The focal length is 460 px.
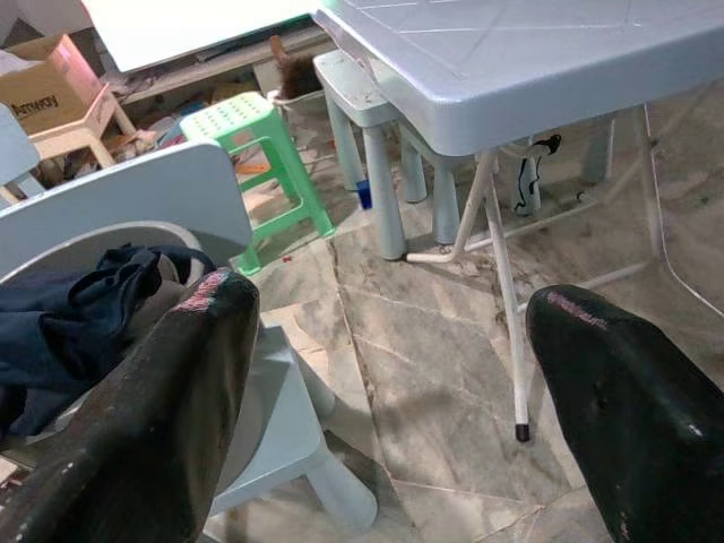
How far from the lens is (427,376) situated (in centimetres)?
100.5

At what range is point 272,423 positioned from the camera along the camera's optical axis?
682mm

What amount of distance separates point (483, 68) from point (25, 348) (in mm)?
430

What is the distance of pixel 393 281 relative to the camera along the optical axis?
1228mm

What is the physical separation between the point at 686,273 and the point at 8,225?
1.30 m

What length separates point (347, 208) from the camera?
1.50 metres

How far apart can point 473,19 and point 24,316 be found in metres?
0.50

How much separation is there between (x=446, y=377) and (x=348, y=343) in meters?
0.25

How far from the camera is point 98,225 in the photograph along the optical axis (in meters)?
0.64

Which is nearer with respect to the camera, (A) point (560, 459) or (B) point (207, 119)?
(A) point (560, 459)

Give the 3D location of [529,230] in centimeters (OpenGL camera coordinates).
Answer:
(40.5, 10.0, -113.4)

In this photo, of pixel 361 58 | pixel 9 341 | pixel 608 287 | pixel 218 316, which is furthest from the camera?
pixel 608 287

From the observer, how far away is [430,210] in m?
1.38

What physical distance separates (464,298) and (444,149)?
82.8 cm

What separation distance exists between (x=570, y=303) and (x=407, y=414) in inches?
35.87

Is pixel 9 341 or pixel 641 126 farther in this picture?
pixel 641 126

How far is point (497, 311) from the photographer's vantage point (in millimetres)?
1088

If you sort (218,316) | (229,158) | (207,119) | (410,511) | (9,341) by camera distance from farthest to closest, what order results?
(207,119) > (410,511) > (229,158) > (9,341) > (218,316)

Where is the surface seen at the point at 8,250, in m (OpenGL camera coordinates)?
(-0.480, 0.027, -0.612)

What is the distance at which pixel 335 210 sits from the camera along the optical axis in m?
1.50

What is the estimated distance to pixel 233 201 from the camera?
68.8 centimetres

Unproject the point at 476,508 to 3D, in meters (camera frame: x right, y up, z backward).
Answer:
(0.194, -0.417, -0.801)

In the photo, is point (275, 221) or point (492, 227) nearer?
point (492, 227)
